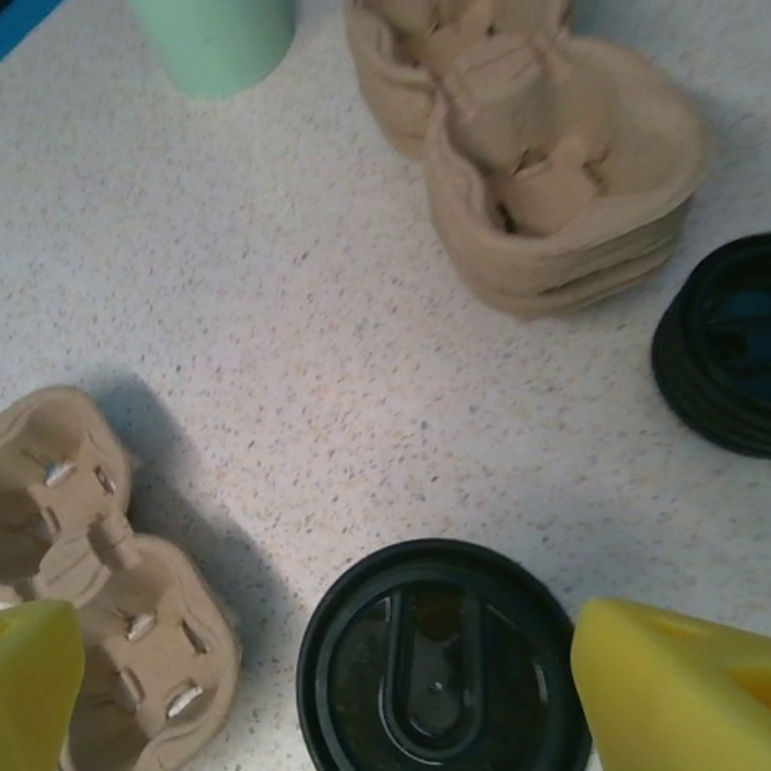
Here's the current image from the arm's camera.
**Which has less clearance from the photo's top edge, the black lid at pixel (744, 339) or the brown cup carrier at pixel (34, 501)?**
The black lid.

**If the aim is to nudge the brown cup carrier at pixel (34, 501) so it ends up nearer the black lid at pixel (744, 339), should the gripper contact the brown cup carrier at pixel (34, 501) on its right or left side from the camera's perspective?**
Left.

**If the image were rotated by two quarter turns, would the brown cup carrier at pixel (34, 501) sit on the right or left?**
Right.

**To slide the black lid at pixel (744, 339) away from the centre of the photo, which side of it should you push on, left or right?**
Left.

